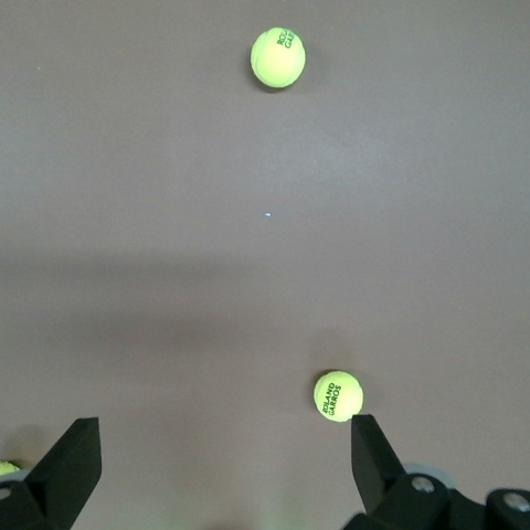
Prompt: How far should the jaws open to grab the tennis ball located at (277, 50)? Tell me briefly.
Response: 6.7 cm

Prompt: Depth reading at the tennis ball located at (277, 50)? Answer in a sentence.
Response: It's 51.1 cm away.

